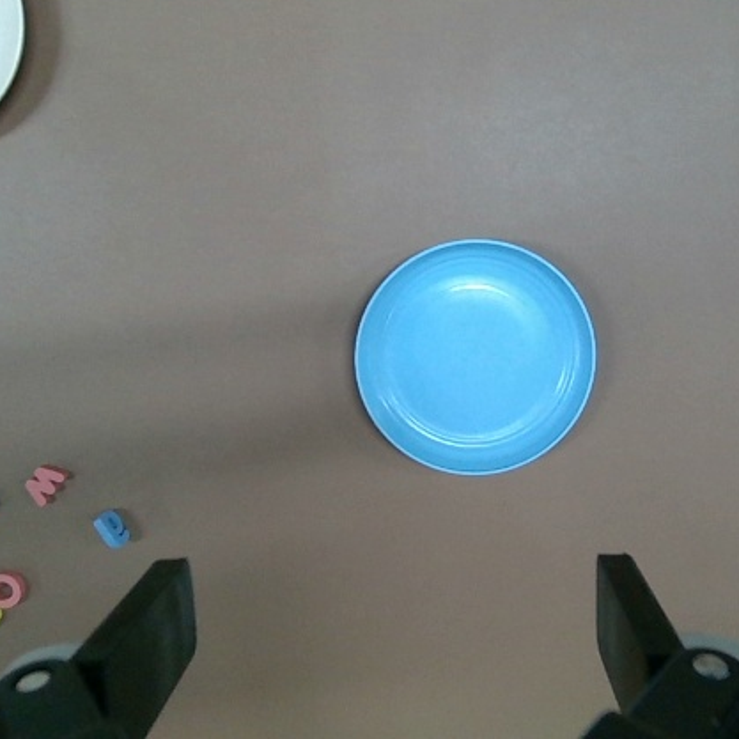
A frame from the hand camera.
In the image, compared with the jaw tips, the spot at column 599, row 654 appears lower.
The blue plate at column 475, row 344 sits 42.1 centimetres from the gripper's fingertips.
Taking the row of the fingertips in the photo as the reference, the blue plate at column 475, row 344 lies above it.
